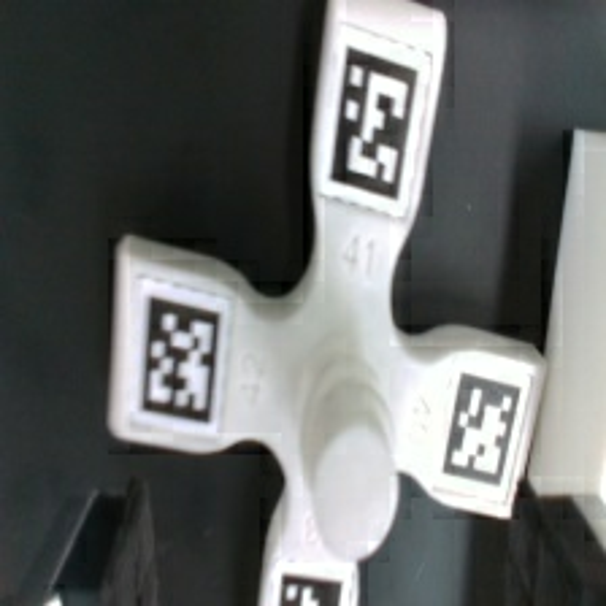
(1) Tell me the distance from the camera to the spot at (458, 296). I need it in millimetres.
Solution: 139
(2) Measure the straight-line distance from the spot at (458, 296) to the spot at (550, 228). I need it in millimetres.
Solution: 31
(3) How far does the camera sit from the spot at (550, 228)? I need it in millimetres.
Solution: 137
